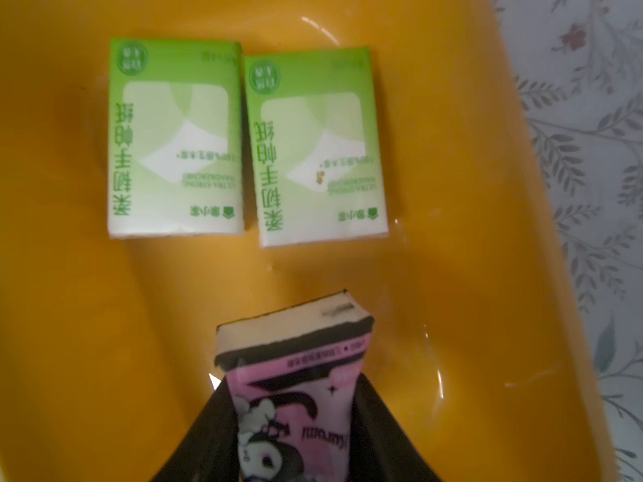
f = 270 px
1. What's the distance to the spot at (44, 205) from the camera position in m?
0.092 metres
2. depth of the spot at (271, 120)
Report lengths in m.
0.103 metres
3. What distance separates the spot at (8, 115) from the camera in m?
0.086 metres
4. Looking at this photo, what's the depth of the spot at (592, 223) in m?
0.165 metres
